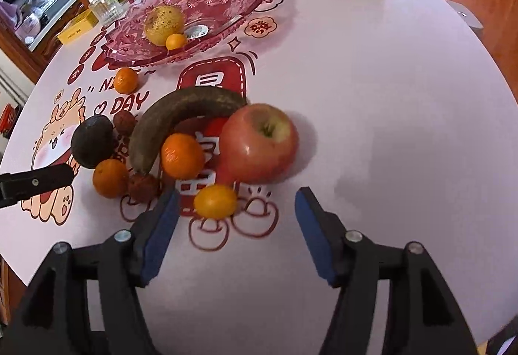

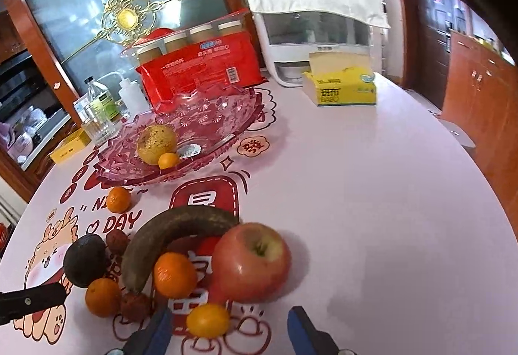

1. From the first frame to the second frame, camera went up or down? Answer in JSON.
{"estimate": "up"}
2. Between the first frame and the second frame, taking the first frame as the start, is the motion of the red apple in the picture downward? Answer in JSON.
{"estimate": "yes"}
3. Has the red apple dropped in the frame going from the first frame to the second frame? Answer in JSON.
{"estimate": "yes"}
